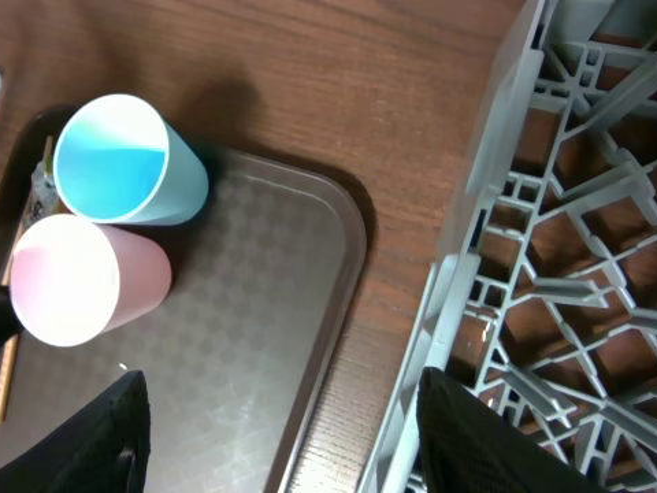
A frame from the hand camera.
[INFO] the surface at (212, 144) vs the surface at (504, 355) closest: surface at (504, 355)
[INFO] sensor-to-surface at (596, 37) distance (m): 0.280
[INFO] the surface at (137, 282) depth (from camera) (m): 0.272
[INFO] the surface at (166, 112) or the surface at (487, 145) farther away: surface at (166, 112)
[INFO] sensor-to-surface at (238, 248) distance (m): 0.318
